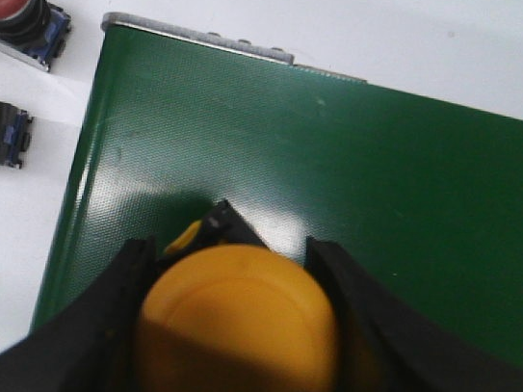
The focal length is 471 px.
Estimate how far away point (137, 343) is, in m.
0.096
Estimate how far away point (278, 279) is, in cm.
9.7
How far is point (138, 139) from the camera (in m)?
0.189
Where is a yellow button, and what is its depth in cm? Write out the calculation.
Pixel: (238, 326)
Edges: (137, 330), (336, 330)
Span in the image = 336 - 137 = 199 px
Real span ≈ 4.1 cm
Distance = focal length · real span / span in the image = 471 · 4.1 / 199 = 9.7 cm
